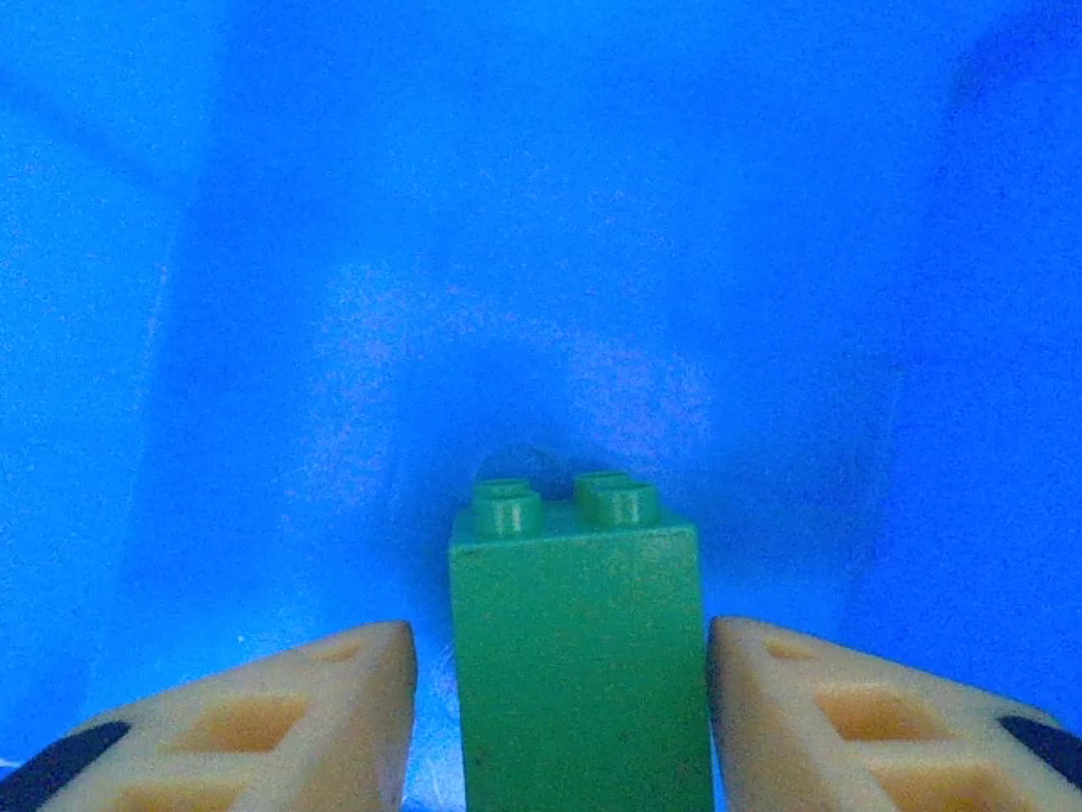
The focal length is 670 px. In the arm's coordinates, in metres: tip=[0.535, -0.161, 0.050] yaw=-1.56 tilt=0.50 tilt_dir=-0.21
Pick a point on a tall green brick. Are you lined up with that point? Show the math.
Tall green brick: at (577, 596)
Going straight down, the gripper lands at: (558, 656)
Error right in the picture ≈ 0.001 m
Error up in the picture ≈ 0.011 m
Picture right, in the arm's axes = (cos(yaw), sin(yaw)) = (cos(-1.56), sin(-1.56)) = (0.011, -1.000)
Picture up, in the arm's axes = (-sin(yaw), cos(yaw)) = (1.000, 0.011)
Move = error right · picture right + error up · picture up = 0.001 · (0.011, -1.000) + 0.011 · (1.000, 0.011) = (0.011, -0.001) m
Target = tip + move = (0.535, -0.161) + (0.011, -0.001) = (0.546, -0.162) m
Length of the move = √(0.011² + (-0.001)²) = 0.011 m
Lined up (within 0.02 m)? 0.011 < 0.02, so yes
